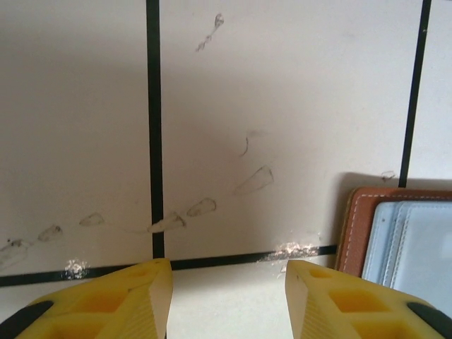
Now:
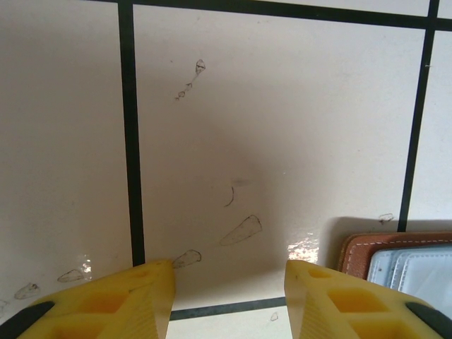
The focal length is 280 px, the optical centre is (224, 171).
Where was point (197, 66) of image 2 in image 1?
[216, 19]
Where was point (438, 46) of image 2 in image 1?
[435, 12]
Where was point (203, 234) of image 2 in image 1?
[218, 183]
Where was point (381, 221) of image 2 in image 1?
[383, 178]
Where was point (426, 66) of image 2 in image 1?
[424, 30]
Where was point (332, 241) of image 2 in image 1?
[338, 195]
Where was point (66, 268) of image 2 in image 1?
[88, 212]
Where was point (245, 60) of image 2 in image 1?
[260, 16]
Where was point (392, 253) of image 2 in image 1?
[394, 204]
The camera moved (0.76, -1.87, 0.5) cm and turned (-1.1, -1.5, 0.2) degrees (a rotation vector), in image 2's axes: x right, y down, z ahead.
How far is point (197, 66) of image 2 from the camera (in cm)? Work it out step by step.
In image 1: (216, 19)
Lens distortion: small
With the camera's turn undone = (216, 19) rotated by (1.1, 1.5, -0.2) degrees = (223, 12)
Disparity in y = 12 - 66 = -54 px
Pixels from centre = 12 - 171 = -159 px
Depth = (focal length · move down - pixels from centre · move ahead) / disparity = (280 · (-1.87) - (-159) · 0.5) / (-54) = (-523.6 - (-79.5)) / (-54) = -444.1 / (-54) = 8.2 cm
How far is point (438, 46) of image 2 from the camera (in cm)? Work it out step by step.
In image 1: (435, 12)
Lens distortion: small
With the camera's turn undone = (435, 12) rotated by (1.1, 1.5, -0.2) degrees = (449, 1)
Disparity in y = 1 - 46 = -45 px
Pixels from centre = 1 - 171 = -170 px
Depth = (focal length · move down - pixels from centre · move ahead) / disparity = (280 · (-1.87) - (-170) · 0.5) / (-45) = (-523.6 - (-85)) / (-45) = -438.6 / (-45) = 9.7 cm
